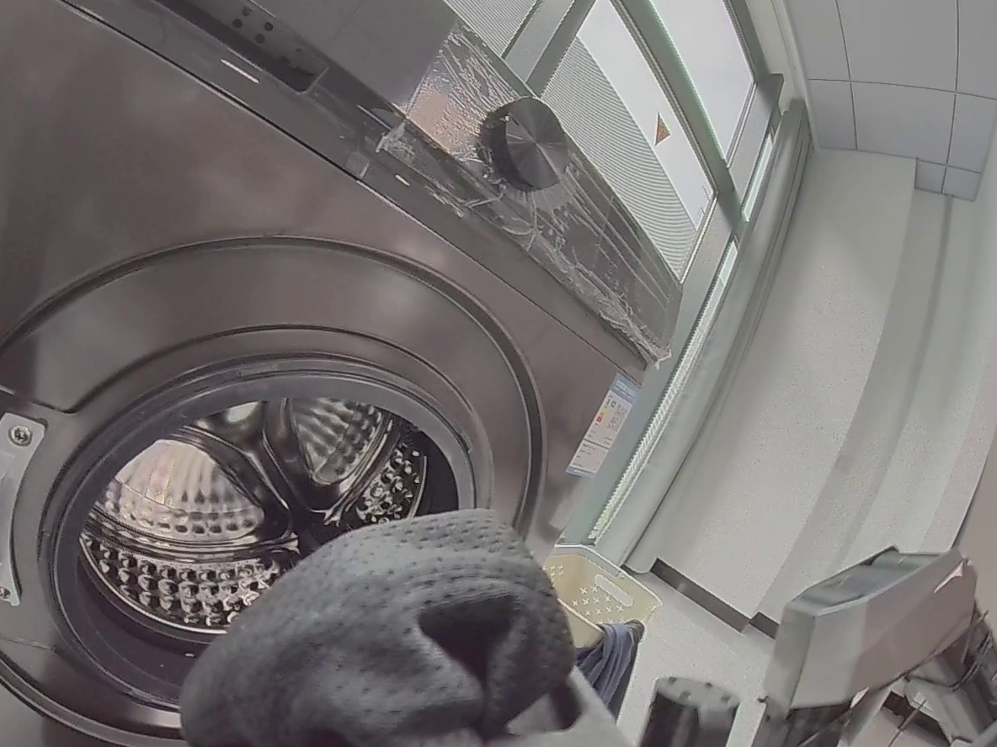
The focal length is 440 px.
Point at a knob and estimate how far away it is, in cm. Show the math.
Location: (522, 140)
Edge pixels: (508, 102), (545, 190)
Apparent size = sqrt((545 - 508)^2 + (190 - 102)^2) = 95 px
True size: about 5.9 cm
Distance from the camera = focal length * true size / apparent size = 440 * 5.9 / 95 = 27.3 cm
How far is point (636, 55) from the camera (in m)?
1.352
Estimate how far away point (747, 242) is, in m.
2.061
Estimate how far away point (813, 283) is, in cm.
202.0
